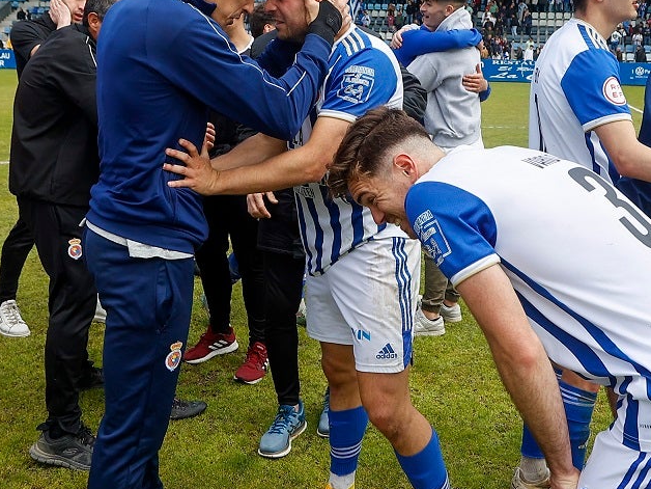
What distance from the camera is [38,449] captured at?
4337 mm

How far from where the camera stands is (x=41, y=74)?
4262 mm

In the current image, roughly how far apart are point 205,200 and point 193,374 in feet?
3.89

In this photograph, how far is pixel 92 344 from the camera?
5938 millimetres

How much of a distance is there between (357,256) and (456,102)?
2788mm

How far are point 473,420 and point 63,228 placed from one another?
8.52ft

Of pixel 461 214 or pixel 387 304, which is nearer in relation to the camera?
pixel 461 214

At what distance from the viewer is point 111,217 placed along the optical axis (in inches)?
111

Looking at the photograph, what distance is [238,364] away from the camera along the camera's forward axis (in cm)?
552

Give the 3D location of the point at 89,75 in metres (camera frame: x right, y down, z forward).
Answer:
(-1.22, -0.90, 4.17)

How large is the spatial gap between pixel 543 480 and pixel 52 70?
332cm

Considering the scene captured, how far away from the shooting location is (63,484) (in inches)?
163

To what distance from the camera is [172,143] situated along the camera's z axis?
9.15 ft

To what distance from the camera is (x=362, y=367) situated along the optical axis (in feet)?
10.4

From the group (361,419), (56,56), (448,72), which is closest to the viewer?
(361,419)

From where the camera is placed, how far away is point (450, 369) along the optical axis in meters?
5.21

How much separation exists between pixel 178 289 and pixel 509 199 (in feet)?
4.89

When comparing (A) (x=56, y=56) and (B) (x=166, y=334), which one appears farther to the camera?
(A) (x=56, y=56)

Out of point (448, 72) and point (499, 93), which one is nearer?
point (448, 72)

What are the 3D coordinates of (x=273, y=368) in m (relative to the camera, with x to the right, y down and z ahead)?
(-0.27, 0.69, 4.37)

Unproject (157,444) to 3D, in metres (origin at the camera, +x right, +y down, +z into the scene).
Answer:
(-0.59, 0.73, 2.94)

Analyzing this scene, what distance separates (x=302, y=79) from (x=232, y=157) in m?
0.50

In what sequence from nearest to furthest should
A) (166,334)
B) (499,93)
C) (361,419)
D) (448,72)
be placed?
(166,334) → (361,419) → (448,72) → (499,93)
